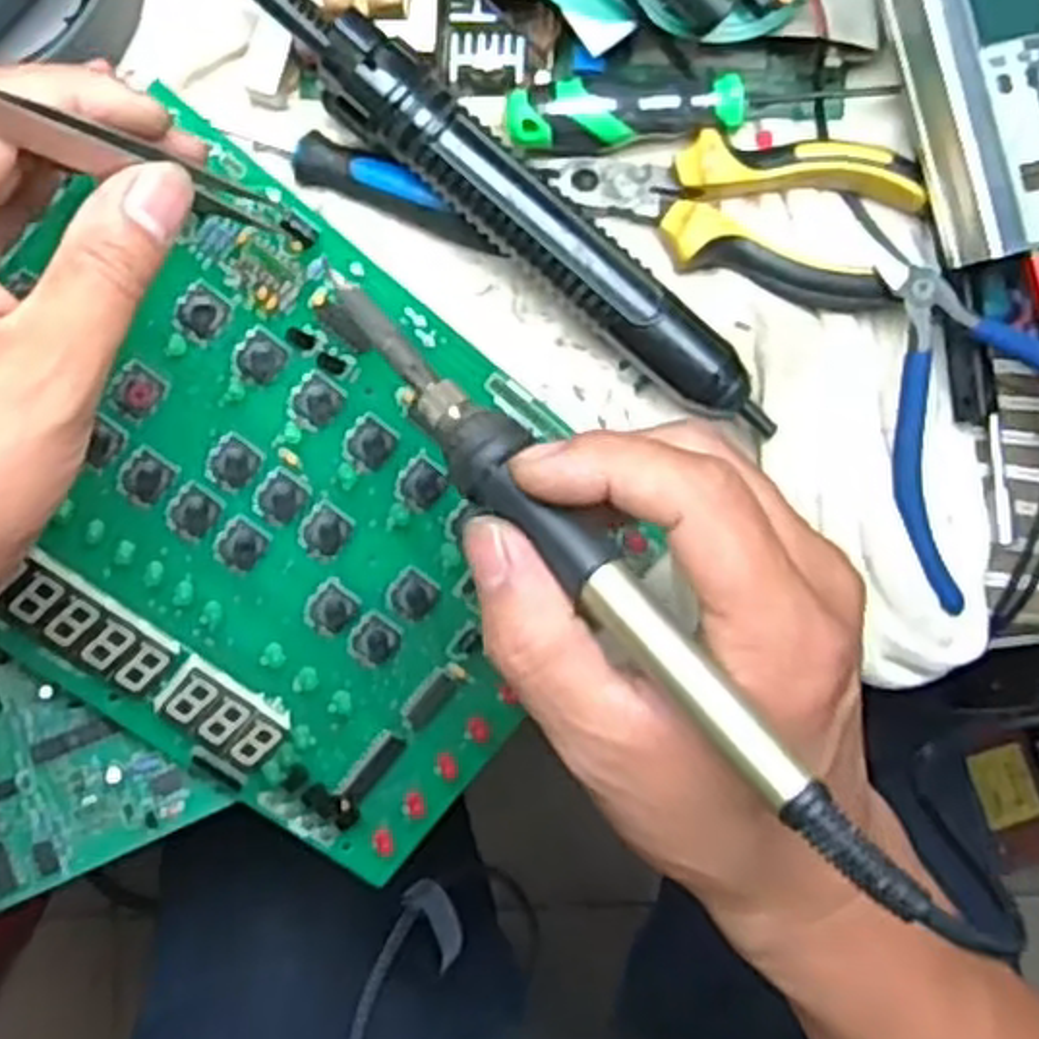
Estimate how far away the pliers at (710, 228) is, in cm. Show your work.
Edges: (583, 159), (912, 219)
Actual span across the view ≈ 11.1 cm
Span in pixels = √((912 − 583)² + (219 − 159)²) = 334 px
Focal length ≈ 1230 px
Depth = focal length × actual span ÷ span in pixels = 1230 × 11.1 ÷ 334 = 40.9 cm
